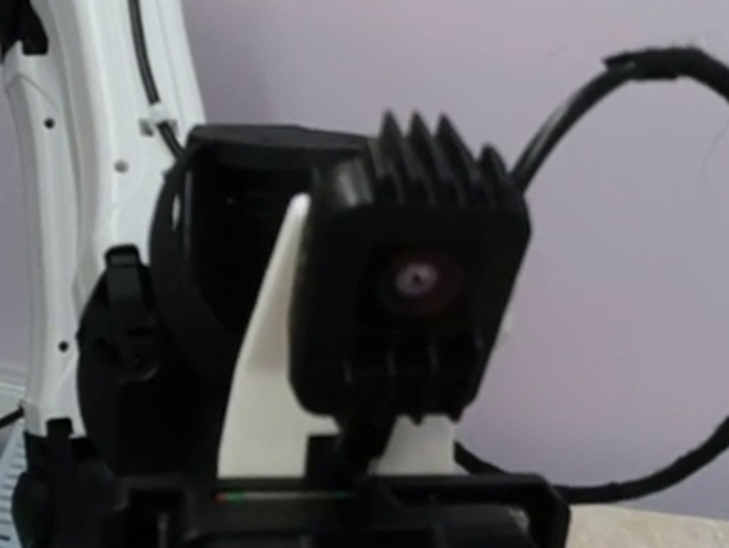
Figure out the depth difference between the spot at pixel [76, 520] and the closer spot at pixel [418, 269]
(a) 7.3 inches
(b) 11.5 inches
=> (b)
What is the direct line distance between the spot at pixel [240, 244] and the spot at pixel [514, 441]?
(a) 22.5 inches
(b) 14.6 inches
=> (a)
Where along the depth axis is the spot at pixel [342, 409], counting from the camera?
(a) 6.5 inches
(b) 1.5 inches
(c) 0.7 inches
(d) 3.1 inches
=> (a)
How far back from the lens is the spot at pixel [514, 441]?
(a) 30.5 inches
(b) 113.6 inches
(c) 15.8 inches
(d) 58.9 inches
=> (a)
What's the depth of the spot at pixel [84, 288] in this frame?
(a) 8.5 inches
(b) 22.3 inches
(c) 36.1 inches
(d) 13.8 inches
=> (d)
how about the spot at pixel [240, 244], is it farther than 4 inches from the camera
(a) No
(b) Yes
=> (b)
